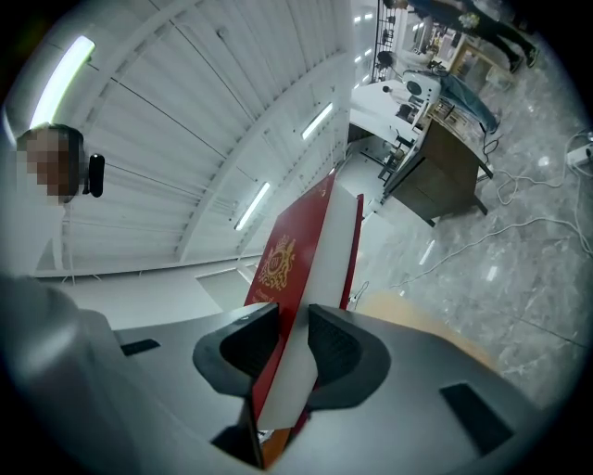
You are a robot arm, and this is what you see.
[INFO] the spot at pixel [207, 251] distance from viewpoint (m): 2.98
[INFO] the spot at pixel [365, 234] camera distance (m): 2.71
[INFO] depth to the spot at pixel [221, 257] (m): 3.39
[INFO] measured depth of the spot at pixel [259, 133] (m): 1.91
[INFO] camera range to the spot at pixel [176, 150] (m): 1.29
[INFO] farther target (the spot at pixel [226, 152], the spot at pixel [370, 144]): spot at pixel [370, 144]
